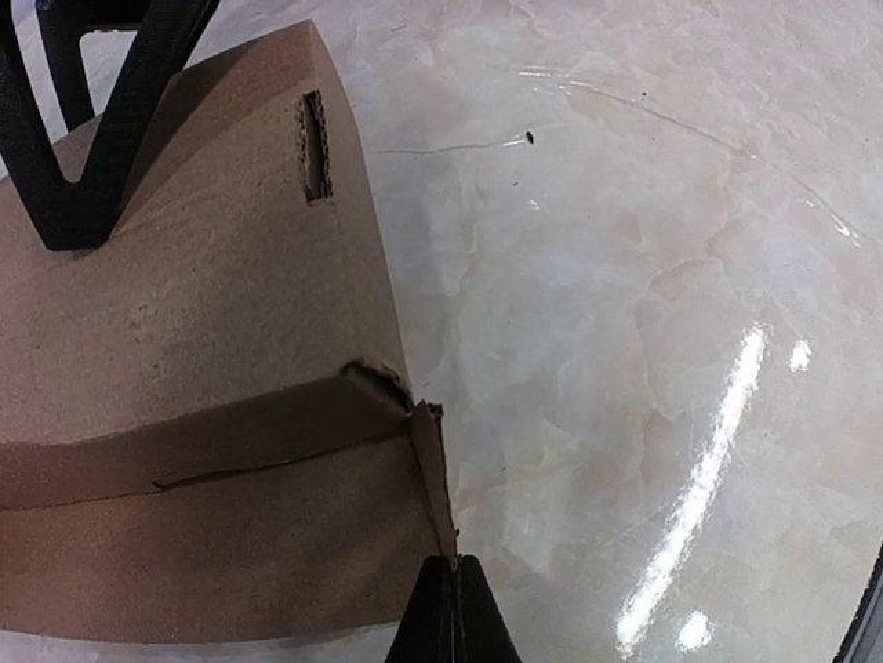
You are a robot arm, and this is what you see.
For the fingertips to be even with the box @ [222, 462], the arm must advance 1.7 centimetres.
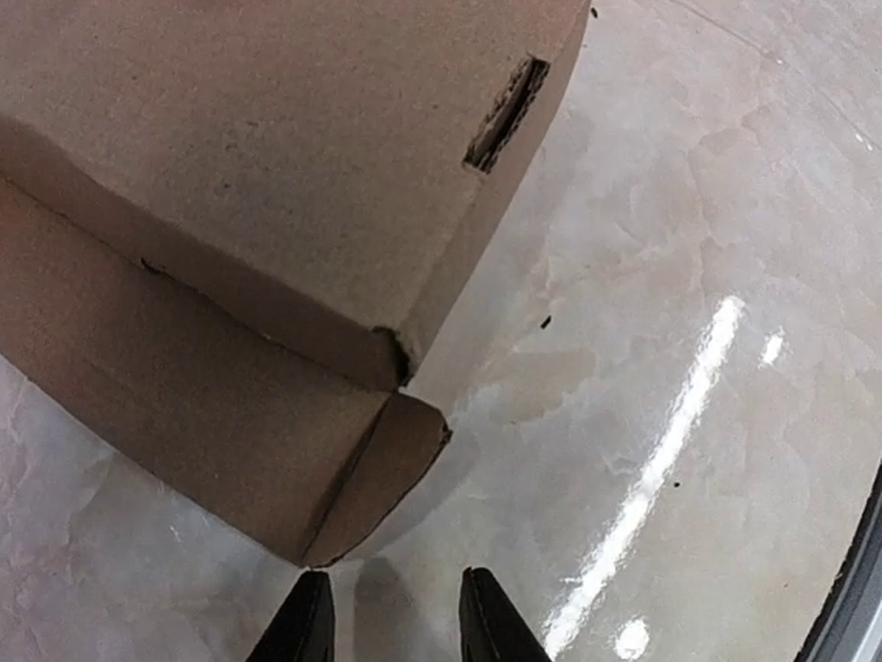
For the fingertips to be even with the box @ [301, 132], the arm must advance 3.5 centimetres.
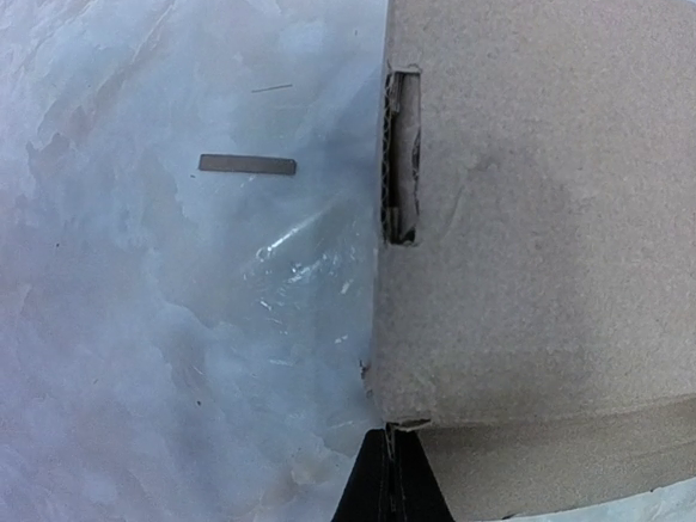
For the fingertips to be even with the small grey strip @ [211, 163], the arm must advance 5.4 centimetres.
